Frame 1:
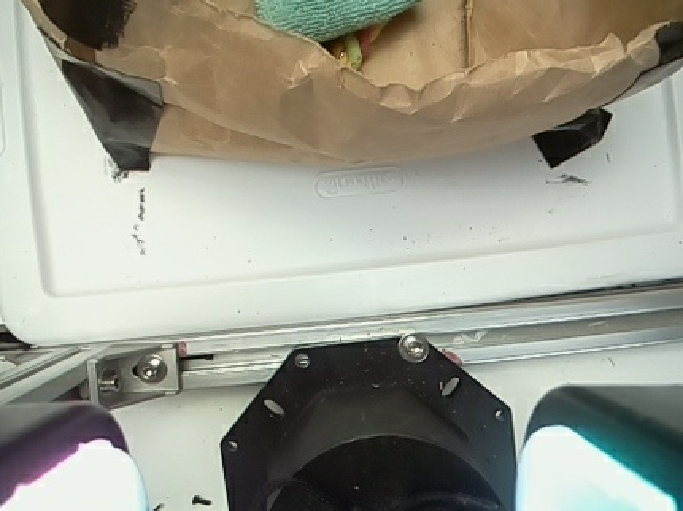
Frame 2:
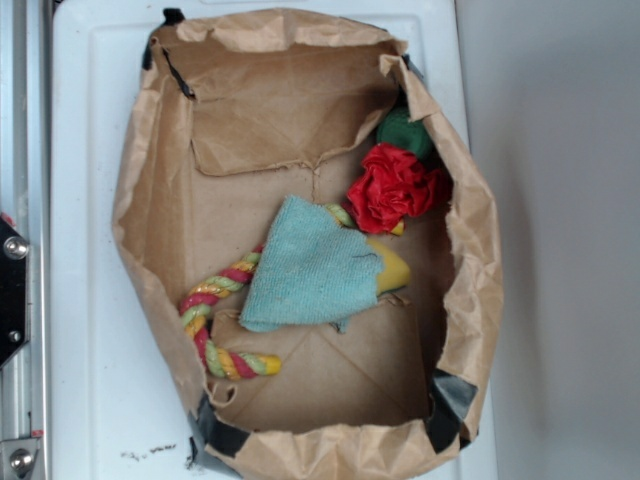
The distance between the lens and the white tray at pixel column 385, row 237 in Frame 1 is 11.5 in.
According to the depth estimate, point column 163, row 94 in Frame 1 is 7.5 in from the camera.
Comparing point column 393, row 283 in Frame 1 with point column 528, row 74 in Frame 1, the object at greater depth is point column 393, row 283 in Frame 1.
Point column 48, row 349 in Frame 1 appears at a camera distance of 11.5 in.
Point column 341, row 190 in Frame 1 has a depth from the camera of 11.5 in.
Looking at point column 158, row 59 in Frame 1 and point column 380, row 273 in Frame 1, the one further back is point column 380, row 273 in Frame 1.
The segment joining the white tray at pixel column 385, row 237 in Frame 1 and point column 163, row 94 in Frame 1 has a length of 5.7 in.
